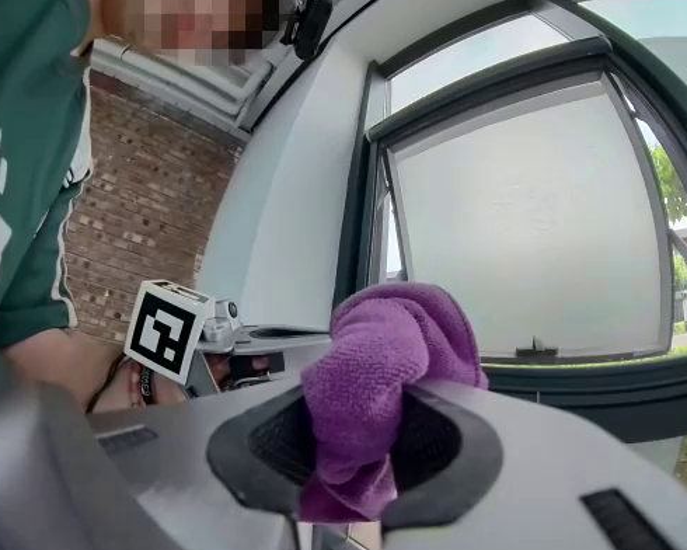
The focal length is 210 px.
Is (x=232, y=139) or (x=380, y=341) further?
(x=232, y=139)

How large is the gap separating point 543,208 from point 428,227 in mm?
351

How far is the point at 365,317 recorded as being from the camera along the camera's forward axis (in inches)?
3.82

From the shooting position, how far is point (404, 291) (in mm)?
104

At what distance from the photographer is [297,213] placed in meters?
0.513

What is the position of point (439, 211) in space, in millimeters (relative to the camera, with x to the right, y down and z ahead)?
(311, -206, 627)

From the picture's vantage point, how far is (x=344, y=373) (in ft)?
0.256

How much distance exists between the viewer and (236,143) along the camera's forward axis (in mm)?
1416

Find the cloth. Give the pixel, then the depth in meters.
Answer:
(382,368), 0.077 meters

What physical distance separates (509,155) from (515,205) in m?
0.156

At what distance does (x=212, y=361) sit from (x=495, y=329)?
64.3 centimetres

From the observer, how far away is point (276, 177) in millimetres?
473

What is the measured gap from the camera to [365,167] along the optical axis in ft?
2.153

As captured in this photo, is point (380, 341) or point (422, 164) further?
point (422, 164)

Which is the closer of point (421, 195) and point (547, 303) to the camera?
point (547, 303)

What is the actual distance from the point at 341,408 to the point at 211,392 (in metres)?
0.163

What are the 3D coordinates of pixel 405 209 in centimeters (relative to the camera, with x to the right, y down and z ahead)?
(22.3, -23.4, 71.8)

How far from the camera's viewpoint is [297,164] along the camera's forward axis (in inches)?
20.39
